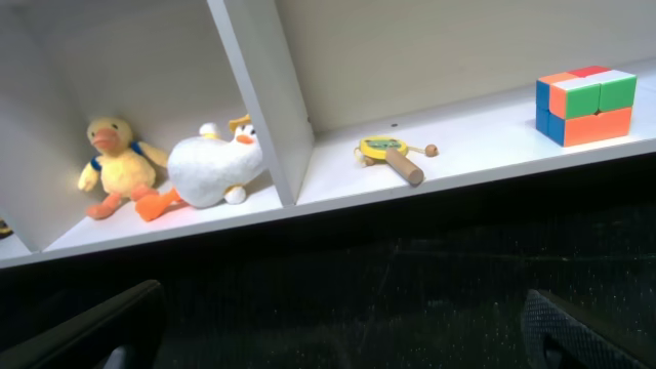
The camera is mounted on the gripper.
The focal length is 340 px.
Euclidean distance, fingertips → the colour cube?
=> 11.4 inches
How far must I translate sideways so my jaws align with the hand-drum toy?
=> 2.1 inches right
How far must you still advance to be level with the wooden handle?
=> 8.8 inches
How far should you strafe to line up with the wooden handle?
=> 2.6 inches right
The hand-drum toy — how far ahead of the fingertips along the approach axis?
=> 10.2 inches
